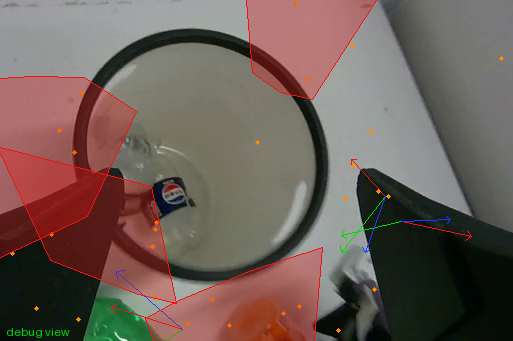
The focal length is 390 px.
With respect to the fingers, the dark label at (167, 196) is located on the left.
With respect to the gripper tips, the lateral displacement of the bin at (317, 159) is 0.058 metres to the right.
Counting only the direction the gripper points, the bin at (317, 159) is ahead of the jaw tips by 0.109 metres.
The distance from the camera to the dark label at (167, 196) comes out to 0.436 metres.
